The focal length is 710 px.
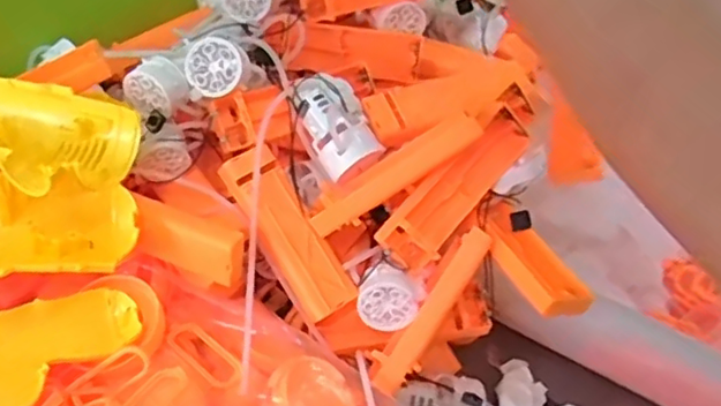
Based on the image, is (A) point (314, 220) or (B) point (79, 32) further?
(B) point (79, 32)

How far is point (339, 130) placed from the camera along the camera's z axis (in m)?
0.418

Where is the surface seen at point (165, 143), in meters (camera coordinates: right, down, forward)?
(-0.118, -0.036, 0.415)

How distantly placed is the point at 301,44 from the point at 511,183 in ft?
0.543

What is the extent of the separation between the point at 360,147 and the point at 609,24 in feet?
0.581

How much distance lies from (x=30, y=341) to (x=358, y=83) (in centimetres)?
25.9

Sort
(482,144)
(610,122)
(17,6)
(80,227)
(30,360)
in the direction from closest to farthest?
(610,122), (30,360), (80,227), (482,144), (17,6)

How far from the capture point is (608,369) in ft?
1.583

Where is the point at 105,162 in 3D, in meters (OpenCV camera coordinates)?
(-0.142, -0.023, 0.379)

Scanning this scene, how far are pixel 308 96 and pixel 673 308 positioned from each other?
27.0 cm

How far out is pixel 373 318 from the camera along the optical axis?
42.0cm

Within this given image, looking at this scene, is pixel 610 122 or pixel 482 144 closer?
pixel 610 122

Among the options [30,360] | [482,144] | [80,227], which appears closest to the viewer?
[30,360]

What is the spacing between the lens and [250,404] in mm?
373

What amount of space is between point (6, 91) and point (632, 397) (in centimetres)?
43.8

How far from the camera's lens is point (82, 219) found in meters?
0.397

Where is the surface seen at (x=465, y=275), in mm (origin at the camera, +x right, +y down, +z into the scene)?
(60, 42, 418)

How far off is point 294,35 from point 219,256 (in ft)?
0.552

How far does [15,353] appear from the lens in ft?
1.162

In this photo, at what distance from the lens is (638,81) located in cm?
27.5

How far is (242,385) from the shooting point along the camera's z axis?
0.373 m

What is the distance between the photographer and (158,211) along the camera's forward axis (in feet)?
1.319

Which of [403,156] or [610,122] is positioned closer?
[610,122]
